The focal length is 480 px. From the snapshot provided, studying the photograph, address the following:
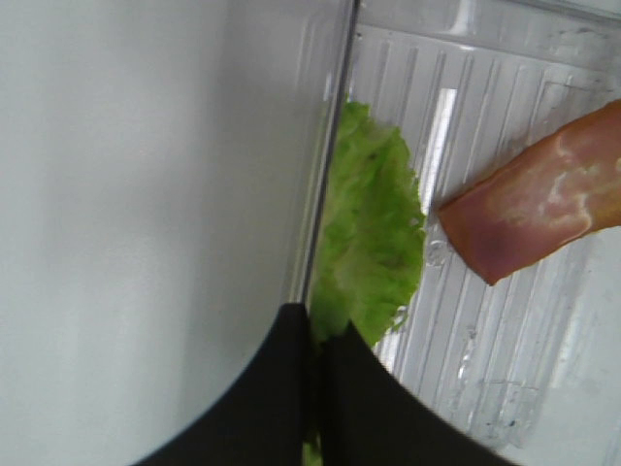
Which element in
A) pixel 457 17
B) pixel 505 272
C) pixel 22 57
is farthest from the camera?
pixel 505 272

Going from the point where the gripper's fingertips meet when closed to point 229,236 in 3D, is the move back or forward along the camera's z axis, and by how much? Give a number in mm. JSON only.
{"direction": "forward", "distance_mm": 56}

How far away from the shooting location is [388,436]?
65 millimetres

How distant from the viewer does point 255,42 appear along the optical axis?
6.41 inches

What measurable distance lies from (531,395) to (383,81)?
0.528ft

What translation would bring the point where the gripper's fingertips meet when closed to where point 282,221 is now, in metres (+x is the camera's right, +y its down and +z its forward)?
(-0.010, -0.028, 0.059)

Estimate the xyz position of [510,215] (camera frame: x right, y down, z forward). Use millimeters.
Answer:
(79, 1, 188)

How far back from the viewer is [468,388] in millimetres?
215

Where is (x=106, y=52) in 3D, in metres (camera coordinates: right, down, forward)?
(-0.065, -0.051, 0.155)

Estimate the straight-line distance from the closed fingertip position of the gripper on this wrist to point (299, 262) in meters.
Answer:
0.066

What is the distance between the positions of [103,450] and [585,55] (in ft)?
0.793

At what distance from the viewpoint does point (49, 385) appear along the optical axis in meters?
0.177

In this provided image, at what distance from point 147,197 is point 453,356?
143mm

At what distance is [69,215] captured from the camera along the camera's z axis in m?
0.164

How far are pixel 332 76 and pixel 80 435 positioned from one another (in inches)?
6.47

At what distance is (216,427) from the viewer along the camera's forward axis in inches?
2.68

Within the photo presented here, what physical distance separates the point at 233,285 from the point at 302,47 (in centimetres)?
9.1

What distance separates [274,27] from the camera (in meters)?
0.163

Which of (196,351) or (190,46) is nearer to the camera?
(190,46)

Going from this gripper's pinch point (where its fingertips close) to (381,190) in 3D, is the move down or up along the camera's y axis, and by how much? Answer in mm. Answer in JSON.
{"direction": "up", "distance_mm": 39}

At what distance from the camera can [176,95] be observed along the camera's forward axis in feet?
0.531

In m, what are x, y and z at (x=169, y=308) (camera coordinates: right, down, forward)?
(-0.052, 0.036, 0.179)

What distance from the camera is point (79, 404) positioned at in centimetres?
18.1

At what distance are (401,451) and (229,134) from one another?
128mm

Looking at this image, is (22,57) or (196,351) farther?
(196,351)

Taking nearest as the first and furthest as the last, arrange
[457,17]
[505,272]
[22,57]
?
[22,57]
[457,17]
[505,272]

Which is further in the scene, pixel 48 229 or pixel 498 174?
pixel 498 174
